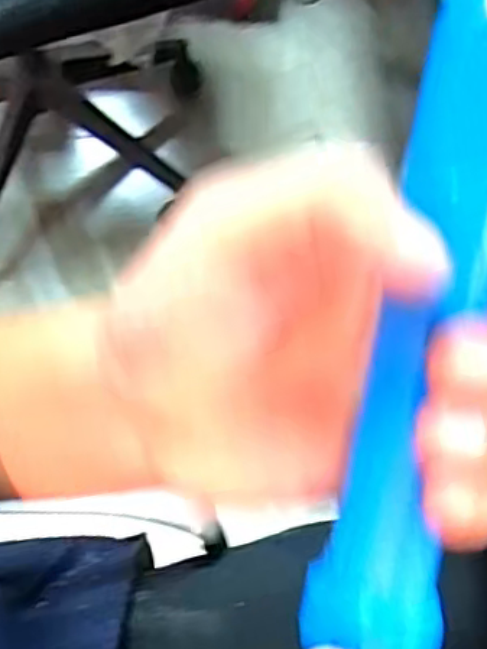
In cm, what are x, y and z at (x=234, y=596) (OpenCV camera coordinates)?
(-0.6, 16.7, 49.0)

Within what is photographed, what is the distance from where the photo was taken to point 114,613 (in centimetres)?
48.2

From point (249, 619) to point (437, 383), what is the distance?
1.110 feet

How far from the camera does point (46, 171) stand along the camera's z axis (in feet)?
5.25

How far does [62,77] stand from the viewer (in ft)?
4.67

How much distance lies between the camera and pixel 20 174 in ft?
5.21

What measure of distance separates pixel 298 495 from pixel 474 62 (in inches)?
4.60

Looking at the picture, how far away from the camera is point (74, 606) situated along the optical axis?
0.50 m

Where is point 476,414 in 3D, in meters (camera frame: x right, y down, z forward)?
(0.050, 0.020, 0.184)

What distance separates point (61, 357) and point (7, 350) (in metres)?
0.04

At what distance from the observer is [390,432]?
0.648 feet

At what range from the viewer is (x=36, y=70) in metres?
1.40

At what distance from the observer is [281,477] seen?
22.8 centimetres

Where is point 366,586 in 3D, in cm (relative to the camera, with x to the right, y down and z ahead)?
(3.0, 6.4, 19.7)

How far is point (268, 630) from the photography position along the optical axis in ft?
1.55
